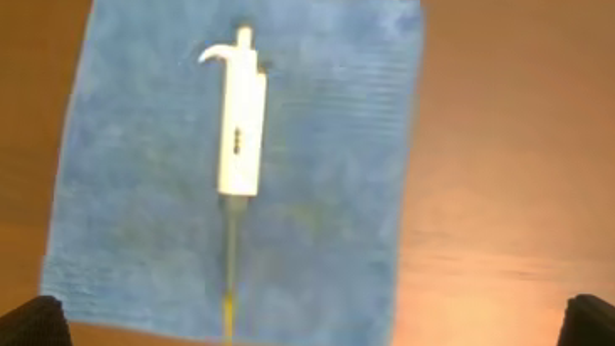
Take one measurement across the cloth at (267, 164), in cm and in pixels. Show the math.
Real span ~ 28.7 cm
Edge pixels: (63, 143), (402, 179)
Span in pixels = sqrt((402 - 63)**2 + (179 - 143)**2) = 341 px
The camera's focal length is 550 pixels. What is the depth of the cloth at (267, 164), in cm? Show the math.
Depth = focal length * real span / span in pixels = 550 * 28.7 / 341 = 46.3 cm
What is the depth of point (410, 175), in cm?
45.0
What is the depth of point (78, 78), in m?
0.47
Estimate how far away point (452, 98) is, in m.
0.46
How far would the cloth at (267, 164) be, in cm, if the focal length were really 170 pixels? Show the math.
Depth = focal length * real span / span in pixels = 170 * 28.7 / 341 = 14.3 cm
